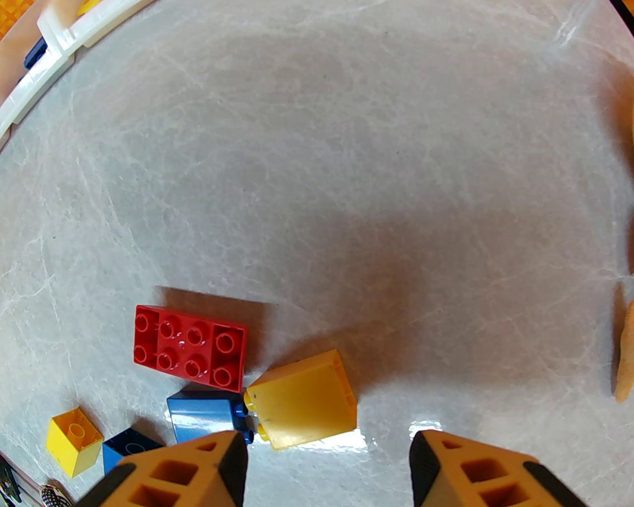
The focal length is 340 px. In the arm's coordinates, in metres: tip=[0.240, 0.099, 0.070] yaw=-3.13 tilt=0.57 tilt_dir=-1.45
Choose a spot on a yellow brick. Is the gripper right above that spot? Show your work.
Yellow brick: pixel (302, 401)
Going straight down, the gripper lands at: (332, 399)
Gap right in the image ≈ -0.013 m
Gap up in the image ≈ -0.001 m
Image right, in the arm's axes = (cos(yaw), sin(yaw)) = (cos(-3.13), sin(-3.13)) = (-1.000, -0.012)
Image up, in the arm's axes = (-sin(yaw), cos(yaw)) = (0.012, -1.000)
Move = gap right × image right + gap up × image up = -0.013 × (-1.000, -0.012) + (-0.001) × (0.012, -1.000) = (0.013, 0.001) m
Goal = tip + move = (0.240, 0.099) + (0.013, 0.001) = (0.253, 0.100) m
Distance to move = √(0.013² + 0.001²) = 0.013 m
Lined up (within 0.02 m)? 0.013 < 0.02, so yes
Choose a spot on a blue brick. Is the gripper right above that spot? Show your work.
Blue brick: pixel (203, 418)
Going straight down, the gripper lands at: (332, 399)
Gap right in the image ≈ -0.066 m
Gap up in the image ≈ -0.020 m
Image right, in the arm's axes = (cos(yaw), sin(yaw)) = (cos(-3.13), sin(-3.13)) = (-1.000, -0.012)
Image up, in the arm's axes = (-sin(yaw), cos(yaw)) = (0.012, -1.000)
Move = gap right × image right + gap up × image up = -0.066 × (-1.000, -0.012) + (-0.020) × (0.012, -1.000) = (0.066, 0.021) m
Goal = tip + move = (0.240, 0.099) + (0.066, 0.021) = (0.306, 0.120) m
Distance to move = √(0.066² + 0.021²) = 0.069 m
Lined up (within 0.02 m)? 0.069 ≥ 0.02, so no
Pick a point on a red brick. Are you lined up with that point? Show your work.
Red brick: pixel (190, 352)
Going straight down, the gripper lands at: (332, 399)
Gap right in the image ≈ -0.069 m
Gap up in the image ≈ 0.016 m
Image right, in the arm's axes = (cos(yaw), sin(yaw)) = (cos(-3.13), sin(-3.13)) = (-1.000, -0.012)
Image up, in the arm's axes = (-sin(yaw), cos(yaw)) = (0.012, -1.000)
Move = gap right × image right + gap up × image up = -0.069 × (-1.000, -0.012) + 0.016 × (0.012, -1.000) = (0.069, -0.015) m
Goal = tip + move = (0.240, 0.099) + (0.069, -0.015) = (0.309, 0.084) m
Distance to move = √(0.069² + (-0.015)²) = 0.071 m
Lined up (within 0.02 m)? 0.071 ≥ 0.02, so no
